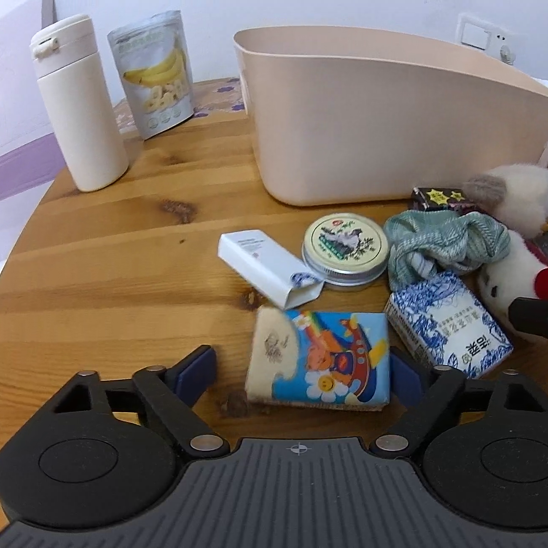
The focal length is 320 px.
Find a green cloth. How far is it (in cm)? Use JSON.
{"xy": [440, 244], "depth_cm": 13.7}
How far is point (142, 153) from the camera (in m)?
0.306
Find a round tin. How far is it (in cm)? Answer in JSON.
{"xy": [345, 246], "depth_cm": 18.3}
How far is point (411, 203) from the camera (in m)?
0.232
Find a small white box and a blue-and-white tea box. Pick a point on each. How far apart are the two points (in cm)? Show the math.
Small white box: at (267, 265), depth ≈ 16.6 cm
Blue-and-white tea box: at (448, 329), depth ≈ 14.5 cm
Difference in the image plane ≈ 9.8 cm
Depth difference = 16.6 - 14.5 = 2.1 cm
Distance = √(difference in the image plane² + depth difference²) = √(9.8² + 2.1²) = 10.0 cm
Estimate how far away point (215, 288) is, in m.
0.189
